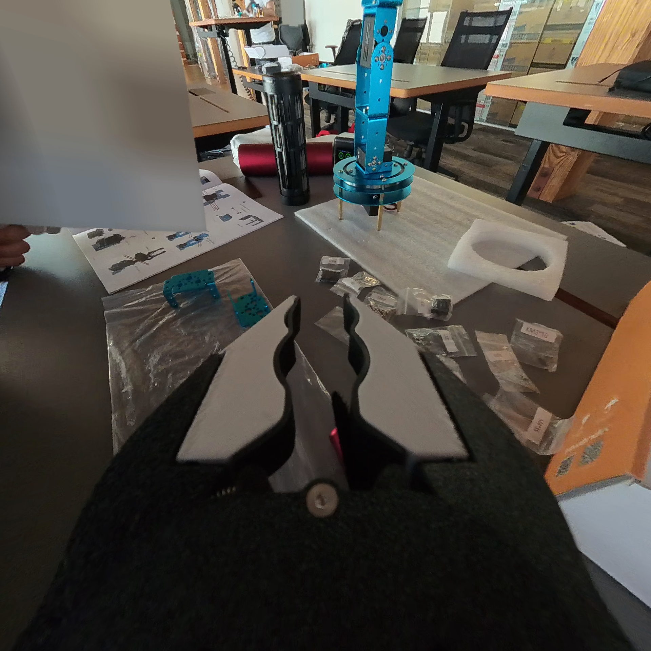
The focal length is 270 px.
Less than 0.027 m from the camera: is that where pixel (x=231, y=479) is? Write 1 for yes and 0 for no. 0
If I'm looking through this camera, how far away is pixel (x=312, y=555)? 4.5 cm or so.
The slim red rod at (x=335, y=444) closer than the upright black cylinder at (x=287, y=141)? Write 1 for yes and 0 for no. 1
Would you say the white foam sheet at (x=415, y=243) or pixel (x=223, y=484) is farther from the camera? The white foam sheet at (x=415, y=243) is further away.
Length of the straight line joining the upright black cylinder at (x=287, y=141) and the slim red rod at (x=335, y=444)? My estimate is 45.3 cm.
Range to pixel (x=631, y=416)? Approximately 14.4 cm.
